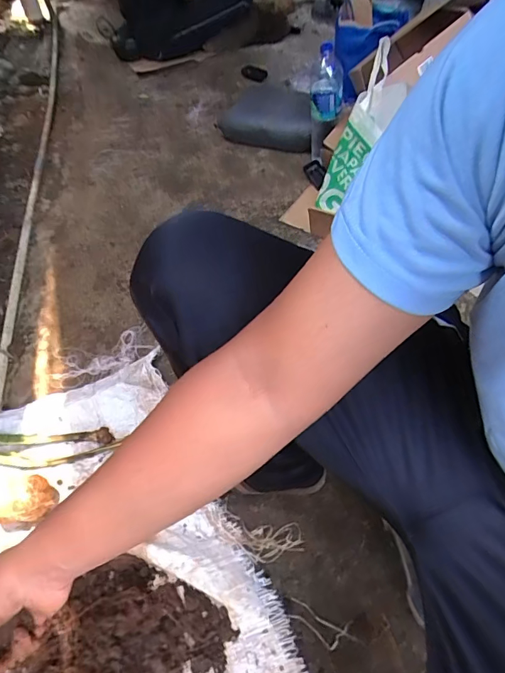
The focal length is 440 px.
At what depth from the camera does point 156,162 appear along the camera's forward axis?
1.339 meters

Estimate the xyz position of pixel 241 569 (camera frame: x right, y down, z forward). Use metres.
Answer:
(-0.017, 0.355, 0.672)

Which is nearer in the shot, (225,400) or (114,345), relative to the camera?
(225,400)

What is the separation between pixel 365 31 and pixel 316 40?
0.407 metres

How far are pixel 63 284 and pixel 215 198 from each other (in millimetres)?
433

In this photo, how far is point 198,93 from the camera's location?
4.608 ft

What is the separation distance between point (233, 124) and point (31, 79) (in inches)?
37.69

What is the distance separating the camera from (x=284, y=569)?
0.673 metres

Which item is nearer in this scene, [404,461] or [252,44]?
[404,461]

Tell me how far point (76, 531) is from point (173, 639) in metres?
0.370

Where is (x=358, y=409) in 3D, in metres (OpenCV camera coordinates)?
(0.104, 0.072, 0.430)

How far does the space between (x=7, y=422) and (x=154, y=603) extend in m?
0.446

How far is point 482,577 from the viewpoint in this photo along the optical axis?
0.353 meters

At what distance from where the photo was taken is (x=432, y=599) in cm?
37.5

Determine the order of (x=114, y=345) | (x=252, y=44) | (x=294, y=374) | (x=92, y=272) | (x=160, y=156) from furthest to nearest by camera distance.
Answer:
(x=252, y=44), (x=160, y=156), (x=92, y=272), (x=114, y=345), (x=294, y=374)

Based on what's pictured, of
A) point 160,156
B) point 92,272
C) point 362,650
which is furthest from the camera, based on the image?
point 160,156

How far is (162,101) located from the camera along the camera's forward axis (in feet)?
4.765

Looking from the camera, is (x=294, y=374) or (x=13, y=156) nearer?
(x=294, y=374)

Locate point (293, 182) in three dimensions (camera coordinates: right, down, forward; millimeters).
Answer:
(109, -416, 1187)

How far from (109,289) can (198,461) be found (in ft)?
2.555

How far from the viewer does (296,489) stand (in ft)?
2.404

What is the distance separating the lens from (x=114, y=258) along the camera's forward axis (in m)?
1.098

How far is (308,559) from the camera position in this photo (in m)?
0.676
